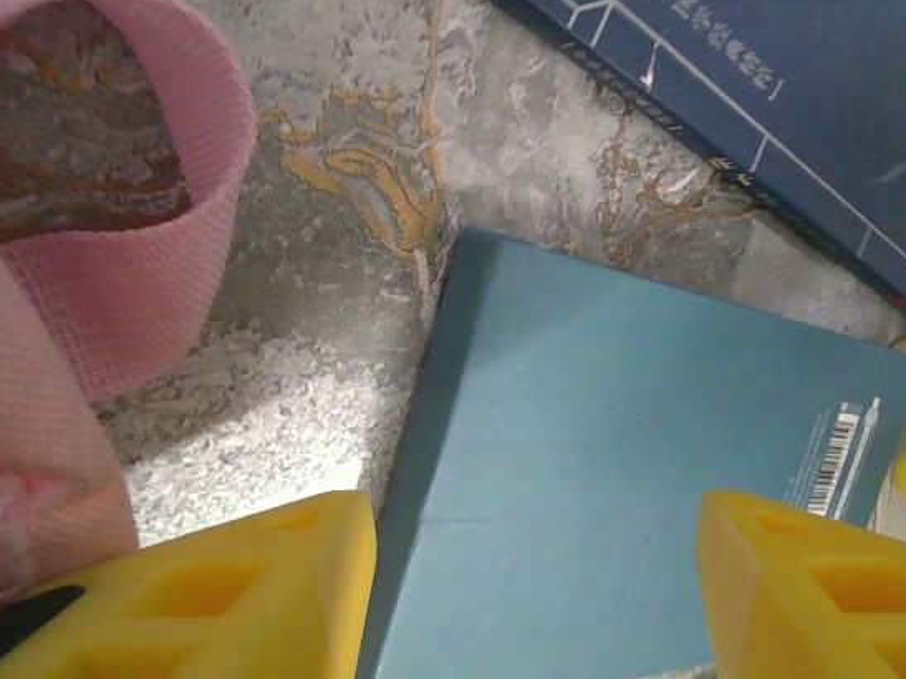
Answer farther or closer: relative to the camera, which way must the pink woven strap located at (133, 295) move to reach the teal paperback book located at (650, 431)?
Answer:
farther
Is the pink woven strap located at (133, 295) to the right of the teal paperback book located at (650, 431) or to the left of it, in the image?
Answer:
left
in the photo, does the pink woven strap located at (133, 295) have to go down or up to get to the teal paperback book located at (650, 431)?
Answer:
down
